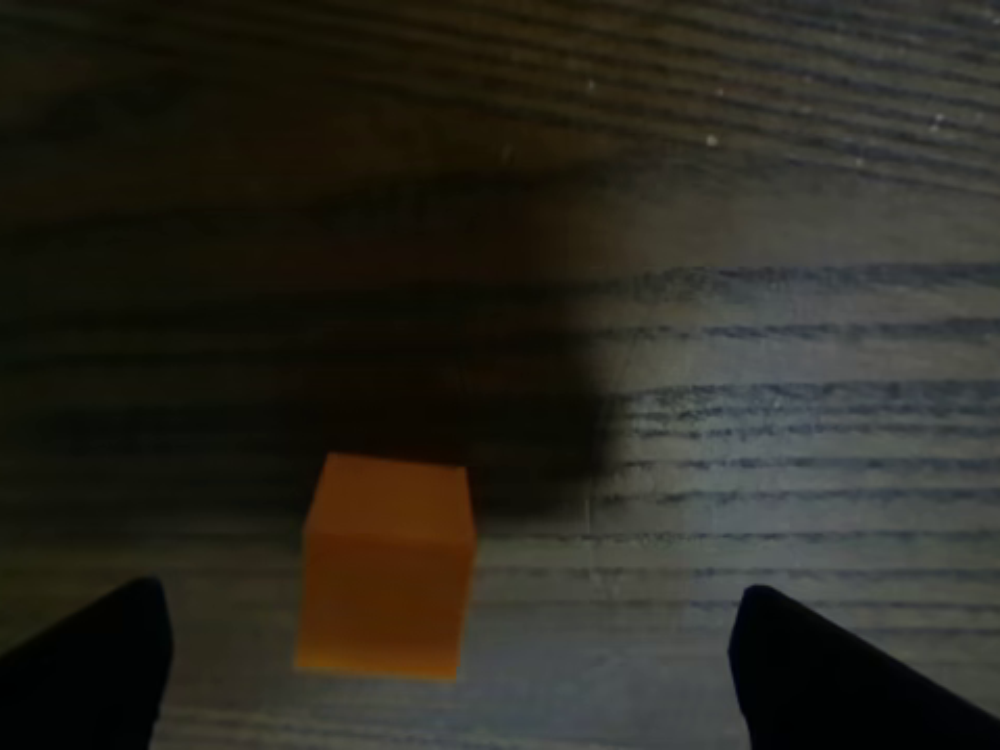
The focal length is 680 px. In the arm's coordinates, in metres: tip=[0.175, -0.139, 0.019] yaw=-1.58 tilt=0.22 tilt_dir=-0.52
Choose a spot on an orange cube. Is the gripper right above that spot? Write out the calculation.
Orange cube: at (388, 567)
Where the gripper would land: (442, 611)
Error right in the picture ≈ -0.007 m
Error up in the picture ≈ 0.007 m
Picture right, in the arm's axes = (cos(yaw), sin(yaw)) = (cos(-1.58), sin(-1.58)) = (-0.009, -1.000)
Picture up, in the arm's axes = (-sin(yaw), cos(yaw)) = (1.000, -0.009)
Move = error right × picture right + error up × picture up = -0.007 × (-0.009, -1.000) + 0.007 × (1.000, -0.009) = (0.007, 0.007) m
Target = tip + move = (0.175, -0.139) + (0.007, 0.007) = (0.182, -0.132) m
Distance to move = √(0.007² + 0.007²) = 0.010 m
Lined up (within 0.02 m)? 0.010 < 0.02, so yes
